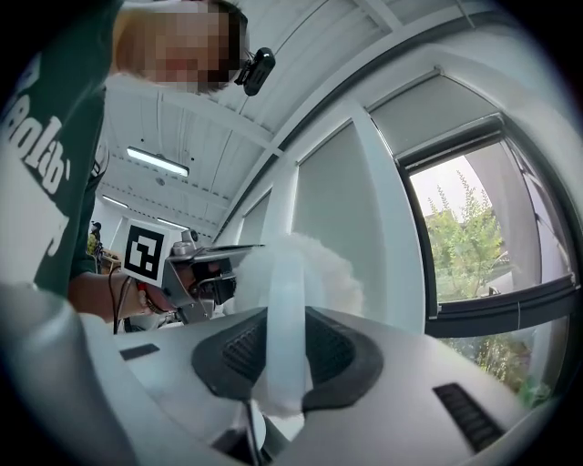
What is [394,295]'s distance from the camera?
1.410ft

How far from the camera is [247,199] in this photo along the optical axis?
7.765ft

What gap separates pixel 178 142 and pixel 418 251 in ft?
9.184

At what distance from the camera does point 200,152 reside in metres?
1.657

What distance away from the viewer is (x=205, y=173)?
80.30 inches

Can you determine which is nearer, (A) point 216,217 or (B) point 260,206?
(B) point 260,206

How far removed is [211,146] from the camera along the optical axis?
1.589 m

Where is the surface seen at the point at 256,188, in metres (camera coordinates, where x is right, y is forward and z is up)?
(-0.566, 2.065, 0.760)

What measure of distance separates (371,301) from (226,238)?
337.0 centimetres

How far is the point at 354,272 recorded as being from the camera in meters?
0.607

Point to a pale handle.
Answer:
(283, 301)

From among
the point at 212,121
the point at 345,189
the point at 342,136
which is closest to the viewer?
the point at 345,189

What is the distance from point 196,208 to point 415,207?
396.6cm

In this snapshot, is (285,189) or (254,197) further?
(254,197)

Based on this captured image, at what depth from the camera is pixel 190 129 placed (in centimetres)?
130.6

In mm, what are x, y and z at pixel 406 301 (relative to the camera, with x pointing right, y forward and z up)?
(410, 383, -232)

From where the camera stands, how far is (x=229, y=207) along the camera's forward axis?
2.730 metres

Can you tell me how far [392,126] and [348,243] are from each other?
0.857 metres
